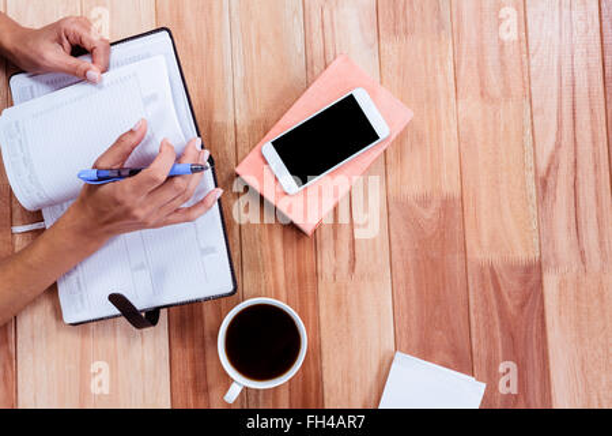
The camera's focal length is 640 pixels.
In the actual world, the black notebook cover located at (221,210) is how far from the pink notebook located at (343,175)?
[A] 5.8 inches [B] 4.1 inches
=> A
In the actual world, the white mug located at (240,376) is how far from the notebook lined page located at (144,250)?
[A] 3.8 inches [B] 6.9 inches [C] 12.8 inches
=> B
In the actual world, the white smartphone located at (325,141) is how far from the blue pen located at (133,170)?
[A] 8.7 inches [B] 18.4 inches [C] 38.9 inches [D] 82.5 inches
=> A
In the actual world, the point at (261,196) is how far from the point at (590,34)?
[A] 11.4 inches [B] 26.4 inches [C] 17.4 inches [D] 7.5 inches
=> C
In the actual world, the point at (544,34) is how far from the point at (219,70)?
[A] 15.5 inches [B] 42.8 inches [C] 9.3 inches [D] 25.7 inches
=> A
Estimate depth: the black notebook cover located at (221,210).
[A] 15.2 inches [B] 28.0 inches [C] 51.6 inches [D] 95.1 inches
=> B
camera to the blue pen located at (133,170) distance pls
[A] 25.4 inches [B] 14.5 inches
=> A
